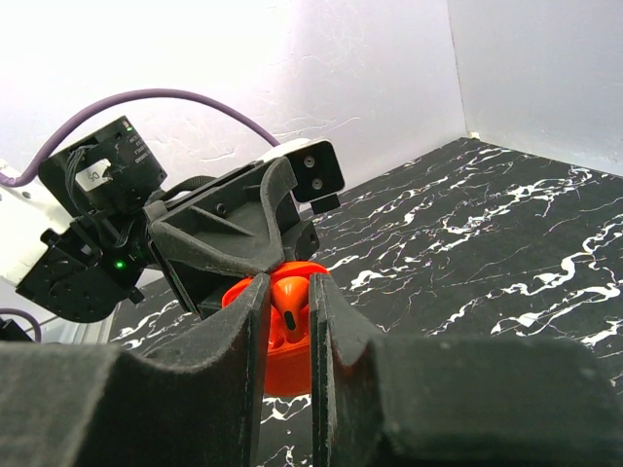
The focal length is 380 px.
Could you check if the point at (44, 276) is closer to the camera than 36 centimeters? Yes.
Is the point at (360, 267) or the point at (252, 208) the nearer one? The point at (252, 208).
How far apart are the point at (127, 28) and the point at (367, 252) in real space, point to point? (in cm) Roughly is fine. About 47 centimeters.
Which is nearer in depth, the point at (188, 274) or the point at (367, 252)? The point at (188, 274).
